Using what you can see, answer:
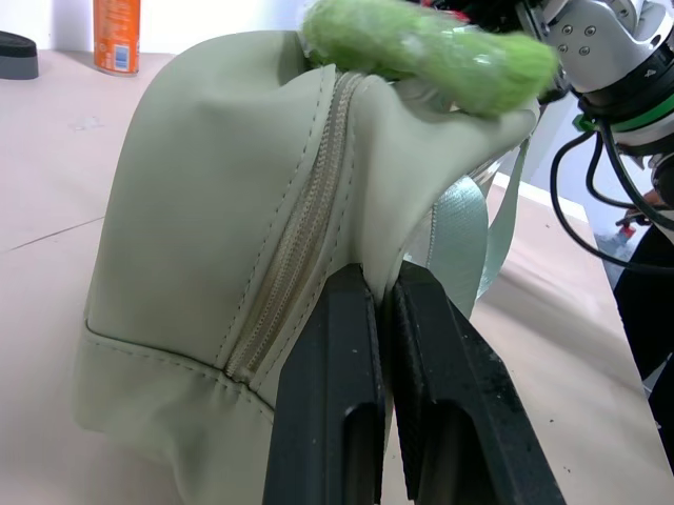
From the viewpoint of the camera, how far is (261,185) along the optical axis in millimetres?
104

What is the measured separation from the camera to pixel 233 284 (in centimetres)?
10.6

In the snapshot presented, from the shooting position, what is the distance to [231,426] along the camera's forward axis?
4.25 inches

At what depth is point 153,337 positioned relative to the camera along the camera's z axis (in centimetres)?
11.4

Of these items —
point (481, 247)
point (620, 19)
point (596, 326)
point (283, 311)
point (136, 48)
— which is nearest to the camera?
point (283, 311)

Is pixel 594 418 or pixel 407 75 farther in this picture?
pixel 594 418

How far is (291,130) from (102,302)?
0.072 m

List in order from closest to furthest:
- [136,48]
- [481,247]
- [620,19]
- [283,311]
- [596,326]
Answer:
[283,311] < [481,247] < [620,19] < [596,326] < [136,48]

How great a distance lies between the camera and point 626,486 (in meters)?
0.222

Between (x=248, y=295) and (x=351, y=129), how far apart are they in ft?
0.160

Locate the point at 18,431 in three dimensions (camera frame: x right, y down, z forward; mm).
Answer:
(-123, 69, 154)

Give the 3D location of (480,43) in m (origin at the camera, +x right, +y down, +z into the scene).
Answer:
(0.032, -0.049, 0.096)

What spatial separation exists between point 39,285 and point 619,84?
0.363 m

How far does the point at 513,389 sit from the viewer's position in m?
0.061

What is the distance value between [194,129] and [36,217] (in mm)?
235

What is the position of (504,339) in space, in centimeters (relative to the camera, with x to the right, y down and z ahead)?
(12.3, 6.6, 31.1)

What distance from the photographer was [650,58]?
245 mm

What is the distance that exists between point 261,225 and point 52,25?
2.387 ft

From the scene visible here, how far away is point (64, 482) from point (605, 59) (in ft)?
1.123

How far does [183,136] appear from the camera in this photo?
0.108 meters

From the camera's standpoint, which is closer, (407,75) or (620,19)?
(407,75)

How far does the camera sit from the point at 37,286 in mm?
221

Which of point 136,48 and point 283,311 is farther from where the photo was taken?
point 136,48
